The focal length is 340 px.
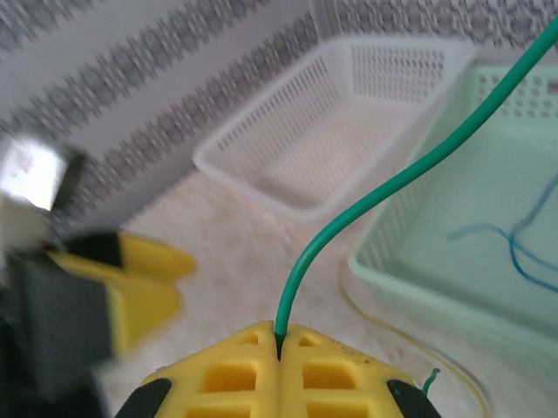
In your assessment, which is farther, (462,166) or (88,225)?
(88,225)

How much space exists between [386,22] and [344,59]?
6.22 inches

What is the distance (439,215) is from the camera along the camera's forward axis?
410 mm

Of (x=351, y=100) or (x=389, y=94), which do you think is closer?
(x=389, y=94)

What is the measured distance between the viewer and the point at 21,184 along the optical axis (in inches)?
7.47

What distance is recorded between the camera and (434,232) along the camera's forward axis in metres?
0.398

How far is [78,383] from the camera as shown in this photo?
0.494 feet

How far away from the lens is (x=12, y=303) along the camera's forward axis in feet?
0.489

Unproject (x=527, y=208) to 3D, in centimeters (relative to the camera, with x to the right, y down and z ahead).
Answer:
(27.5, -0.5, 37.6)

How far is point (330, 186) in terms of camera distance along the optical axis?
504mm

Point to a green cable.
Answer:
(384, 192)

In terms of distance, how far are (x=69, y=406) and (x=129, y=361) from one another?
0.076 m

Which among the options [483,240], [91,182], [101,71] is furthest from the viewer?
[91,182]

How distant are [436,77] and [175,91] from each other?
0.454 meters

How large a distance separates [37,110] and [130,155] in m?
0.161

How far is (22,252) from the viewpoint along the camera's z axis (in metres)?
0.195

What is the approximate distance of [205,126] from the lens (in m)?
0.718

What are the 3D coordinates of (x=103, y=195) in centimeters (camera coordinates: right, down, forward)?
(-33.8, -3.3, 65.5)
